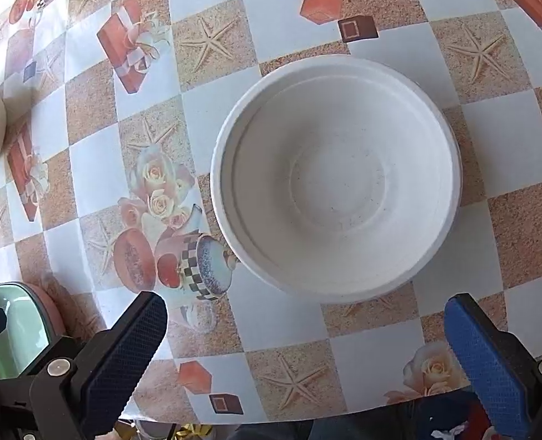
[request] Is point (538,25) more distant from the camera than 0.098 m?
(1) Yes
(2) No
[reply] 1
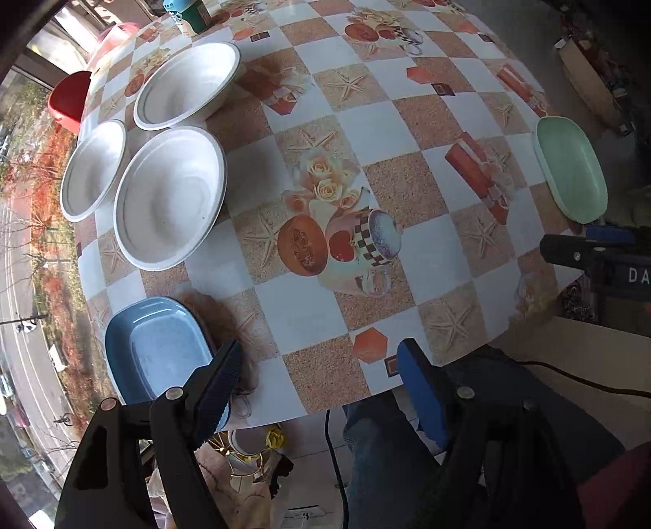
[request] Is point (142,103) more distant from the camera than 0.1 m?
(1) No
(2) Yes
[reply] 2
